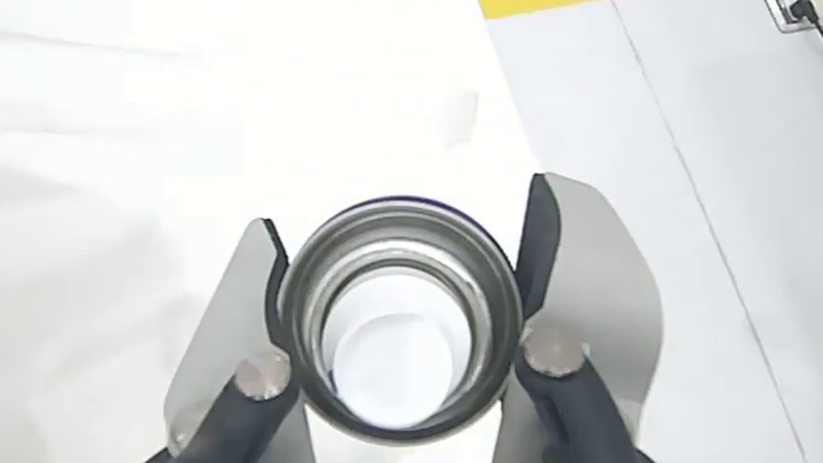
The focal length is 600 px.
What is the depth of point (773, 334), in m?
0.922
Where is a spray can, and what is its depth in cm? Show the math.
Pixel: (497, 337)
Edges: (341, 212), (463, 426)
Size in the image = sqrt((463 - 341)^2 + (426 - 212)^2) = 246 px
Physical size: about 3.9 cm
Depth = focal length * physical size / size in the image = 600 * 3.9 / 246 = 9.5 cm
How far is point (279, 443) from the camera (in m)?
0.085
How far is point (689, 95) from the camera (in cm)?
105.4
